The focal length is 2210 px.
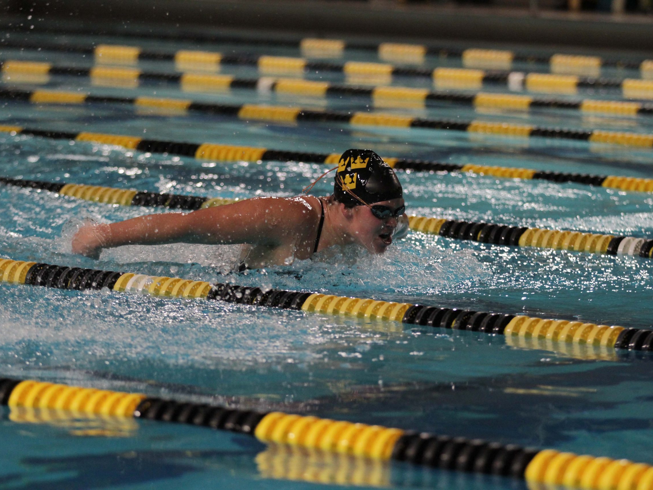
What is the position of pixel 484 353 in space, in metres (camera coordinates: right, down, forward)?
(0.48, 0.33, 6.67)

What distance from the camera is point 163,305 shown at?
736 centimetres

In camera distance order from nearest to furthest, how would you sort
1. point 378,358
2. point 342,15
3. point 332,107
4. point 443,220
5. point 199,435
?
point 199,435 → point 378,358 → point 443,220 → point 332,107 → point 342,15

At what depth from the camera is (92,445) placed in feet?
16.9

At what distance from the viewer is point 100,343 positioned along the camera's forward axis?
6.54 metres

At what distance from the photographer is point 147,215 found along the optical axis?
24.0ft

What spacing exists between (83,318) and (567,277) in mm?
2345

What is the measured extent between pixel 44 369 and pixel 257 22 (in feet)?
70.2

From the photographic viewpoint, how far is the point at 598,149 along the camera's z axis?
1393cm

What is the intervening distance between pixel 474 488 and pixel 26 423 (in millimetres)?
1255

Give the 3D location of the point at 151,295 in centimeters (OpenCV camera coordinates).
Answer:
(-61, 17, 765)

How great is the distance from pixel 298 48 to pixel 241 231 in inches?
661

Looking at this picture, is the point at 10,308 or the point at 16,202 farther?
the point at 16,202

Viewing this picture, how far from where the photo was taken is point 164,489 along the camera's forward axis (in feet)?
15.5

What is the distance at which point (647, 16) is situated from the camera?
23.6m

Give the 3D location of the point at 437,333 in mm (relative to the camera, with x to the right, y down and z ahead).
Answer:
(353, 280, 7031)

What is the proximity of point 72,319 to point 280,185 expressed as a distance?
16.2 feet

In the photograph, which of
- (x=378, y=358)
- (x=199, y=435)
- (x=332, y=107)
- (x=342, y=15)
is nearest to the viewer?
(x=199, y=435)

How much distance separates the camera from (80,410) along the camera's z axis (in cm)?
550

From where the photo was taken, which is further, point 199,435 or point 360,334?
point 360,334

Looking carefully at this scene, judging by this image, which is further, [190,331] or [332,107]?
[332,107]

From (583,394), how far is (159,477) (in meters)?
1.54

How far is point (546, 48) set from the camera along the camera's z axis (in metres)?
23.4
